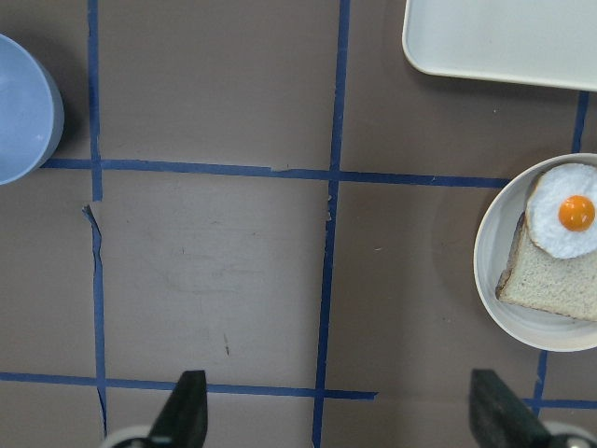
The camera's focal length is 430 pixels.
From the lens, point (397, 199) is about 44cm away.
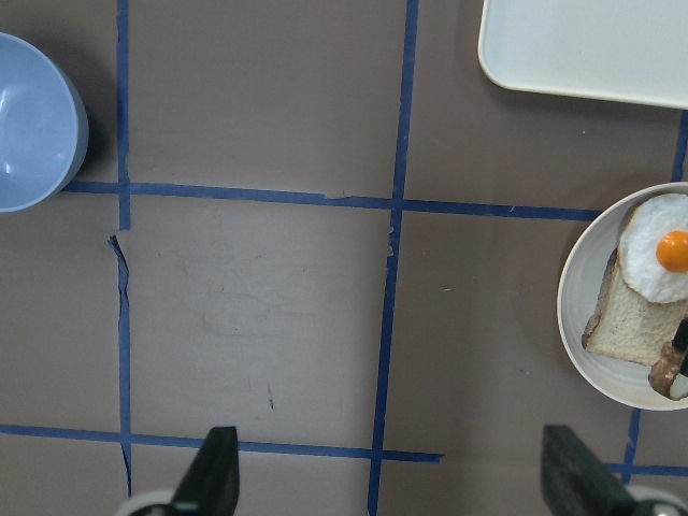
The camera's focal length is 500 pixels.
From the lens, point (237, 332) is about 46cm away.
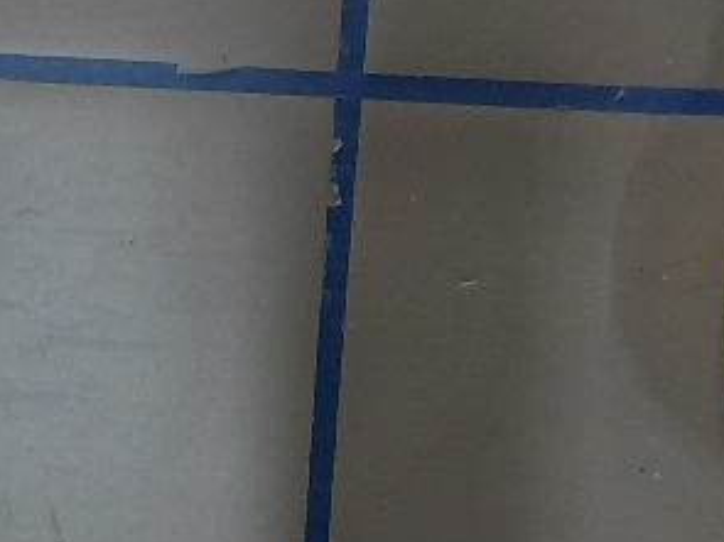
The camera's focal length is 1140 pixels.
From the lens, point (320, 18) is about 42cm away.
